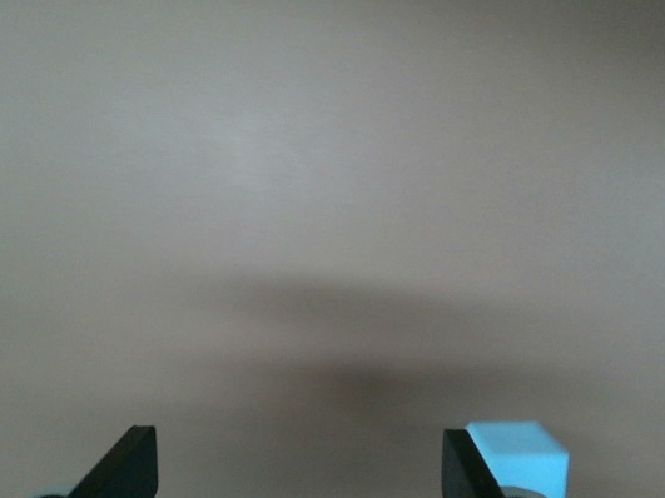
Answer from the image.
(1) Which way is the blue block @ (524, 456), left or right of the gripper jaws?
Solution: right
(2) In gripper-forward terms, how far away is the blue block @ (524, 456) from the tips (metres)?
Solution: 0.18 m
